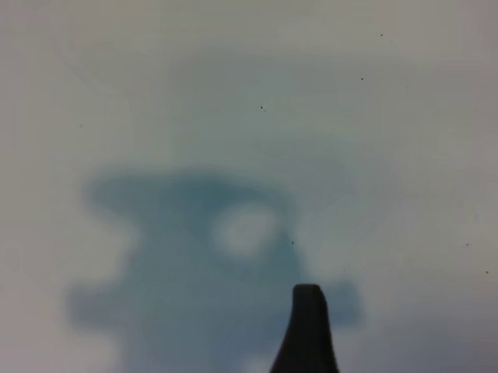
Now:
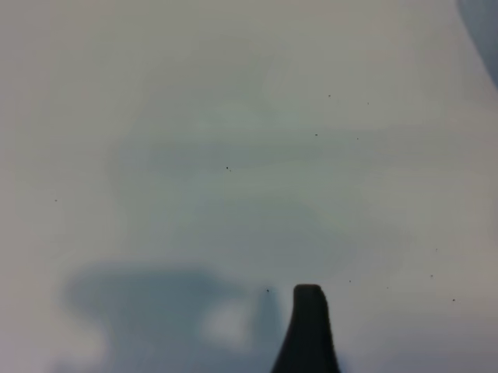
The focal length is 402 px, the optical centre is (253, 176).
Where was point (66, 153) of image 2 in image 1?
[86, 98]
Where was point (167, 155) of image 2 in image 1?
[192, 111]
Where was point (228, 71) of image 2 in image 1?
[266, 20]
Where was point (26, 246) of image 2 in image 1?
[41, 194]
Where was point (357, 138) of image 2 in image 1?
[400, 111]
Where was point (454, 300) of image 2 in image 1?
[480, 297]
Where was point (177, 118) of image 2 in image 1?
[206, 70]
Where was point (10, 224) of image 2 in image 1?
[25, 169]
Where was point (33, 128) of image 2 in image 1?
[51, 67]
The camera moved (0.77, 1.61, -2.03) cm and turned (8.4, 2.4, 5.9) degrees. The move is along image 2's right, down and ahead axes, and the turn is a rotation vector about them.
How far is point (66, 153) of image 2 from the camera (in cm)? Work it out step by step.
Match in image 1: (86, 98)
Lens distortion: small
With the camera's turn undone = (86, 98) rotated by (-8.4, -2.4, -5.9) degrees = (64, 175)
Parallax in y = 175 − 153 = 22 px
Pixels from centre = 175 − 176 = -1 px
Depth = (focal length × move down − pixels from centre × move ahead) / parallax = (402 × 1.61 − (-1) × (-2.03)) / 22 = (647.22 − 2.03) / 22 = 645.19 / 22 = 29.3 cm
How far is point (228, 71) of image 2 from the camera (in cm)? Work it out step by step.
Match in image 1: (266, 20)
Lens distortion: small
With the camera's turn undone = (266, 20) rotated by (-8.4, -2.4, -5.9) degrees = (237, 85)
Parallax in y = 85 − 71 = 14 px
Pixels from centre = 85 − 176 = -91 px
Depth = (focal length × move down − pixels from centre × move ahead) / parallax = (402 × 1.61 − (-91) × (-2.03)) / 14 = (647.22 − 184.73) / 14 = 462.49 / 14 = 33.0 cm
